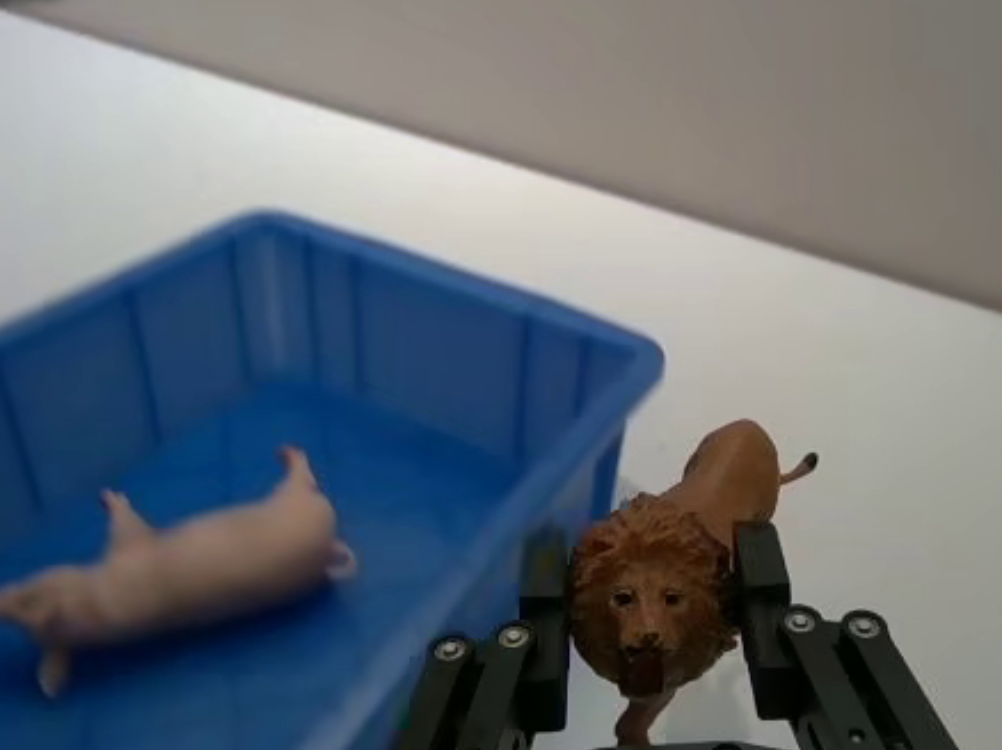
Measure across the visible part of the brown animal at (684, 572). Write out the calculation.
Real size ≈ 2.7 cm
Opposite edges: (615, 510), (731, 613)
Size in pixels = √((731 - 615)² + (613 - 510)²) = 155 px
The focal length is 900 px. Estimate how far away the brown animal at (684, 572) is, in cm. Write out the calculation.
Distance from the camera = focal length × real size / size in pixels = 900 × 2.7 / 155 = 15.7 cm
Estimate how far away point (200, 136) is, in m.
0.572
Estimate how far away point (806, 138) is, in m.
0.522
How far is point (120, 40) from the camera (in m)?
0.698
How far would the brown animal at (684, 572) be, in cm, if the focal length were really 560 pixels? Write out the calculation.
Distance from the camera = focal length × real size / size in pixels = 560 × 2.7 / 155 = 9.8 cm
